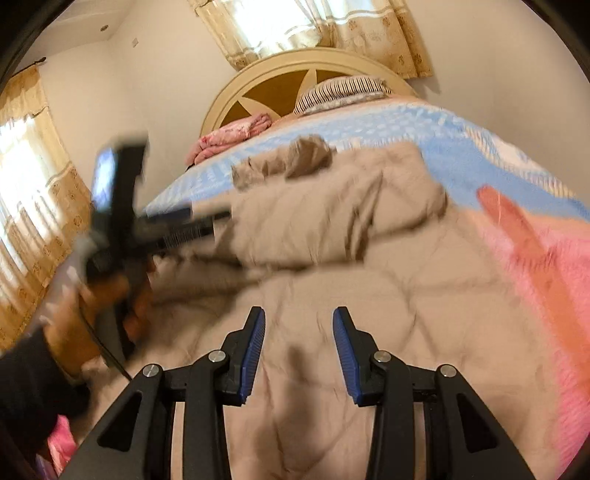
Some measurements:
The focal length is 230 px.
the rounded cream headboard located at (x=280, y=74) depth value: 125.4 cm
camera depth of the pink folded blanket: 117.8 cm
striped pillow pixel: (x=342, y=92)
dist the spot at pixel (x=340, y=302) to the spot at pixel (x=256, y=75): 179.9 cm
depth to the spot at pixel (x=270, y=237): 22.2 cm
